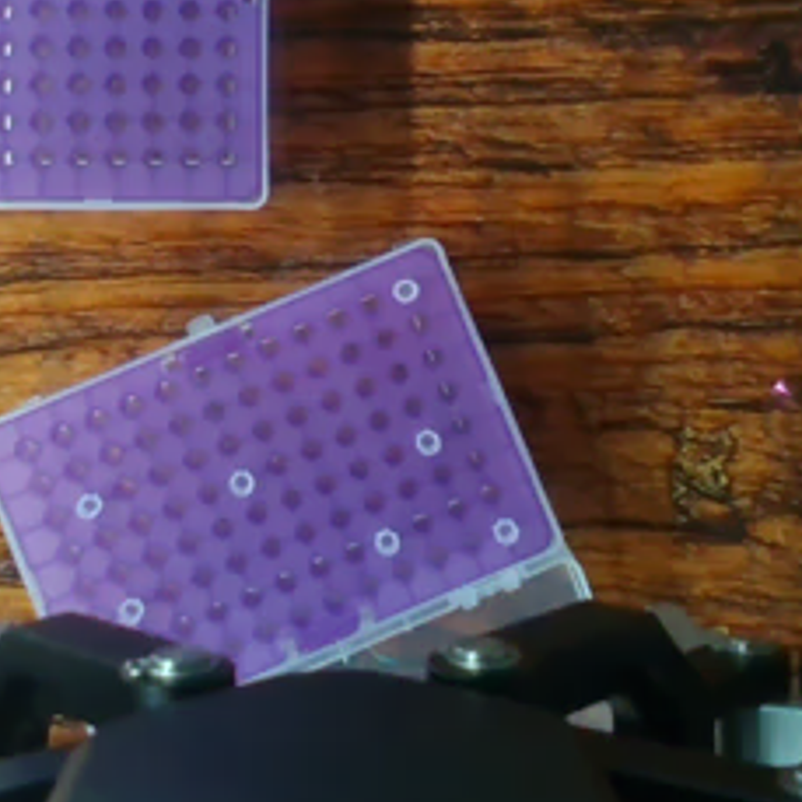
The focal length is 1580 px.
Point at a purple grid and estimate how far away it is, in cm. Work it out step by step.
Location: (323, 408)
Endpoints: (32, 589), (496, 392)
Apparent span = sqrt((496 - 32)^2 + (589 - 392)^2) = 504 px
Physical span ≈ 12.1 cm
Distance = focal length * physical span / apparent span = 1580 * 12.1 / 504 = 37.9 cm
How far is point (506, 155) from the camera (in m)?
0.426
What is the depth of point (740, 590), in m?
0.426
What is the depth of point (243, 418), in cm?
38.2
